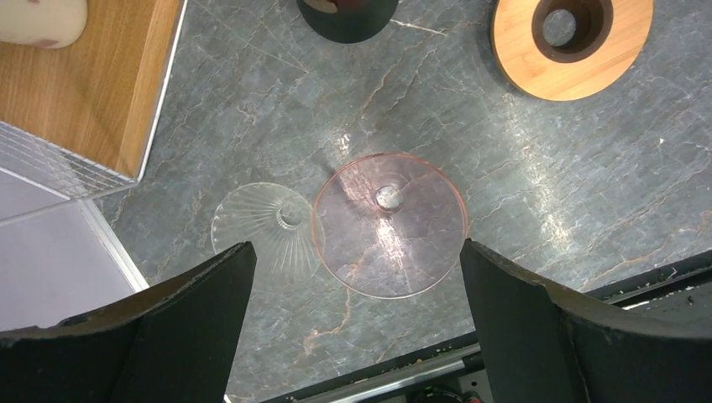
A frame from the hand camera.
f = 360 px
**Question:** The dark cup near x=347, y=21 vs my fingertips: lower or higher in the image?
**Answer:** higher

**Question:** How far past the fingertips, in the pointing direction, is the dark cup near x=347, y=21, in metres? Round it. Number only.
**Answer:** 0.20

